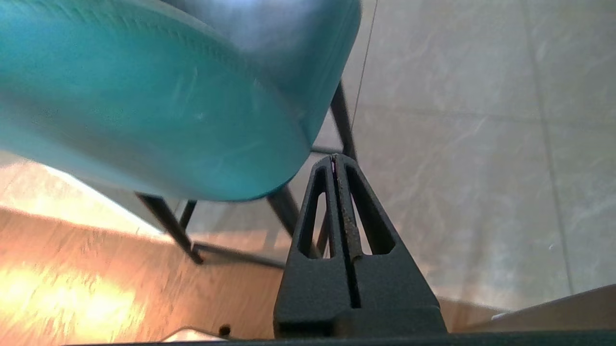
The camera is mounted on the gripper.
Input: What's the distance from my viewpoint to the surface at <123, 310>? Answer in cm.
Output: 87.2 centimetres.
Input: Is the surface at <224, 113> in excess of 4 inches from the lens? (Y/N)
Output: Y.
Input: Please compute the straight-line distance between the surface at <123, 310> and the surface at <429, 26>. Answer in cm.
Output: 152.5 centimetres.
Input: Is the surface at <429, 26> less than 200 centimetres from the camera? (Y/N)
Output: Y.
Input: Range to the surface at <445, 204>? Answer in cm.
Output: 90.7 centimetres.
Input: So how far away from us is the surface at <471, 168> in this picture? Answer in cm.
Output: 95.4 centimetres.
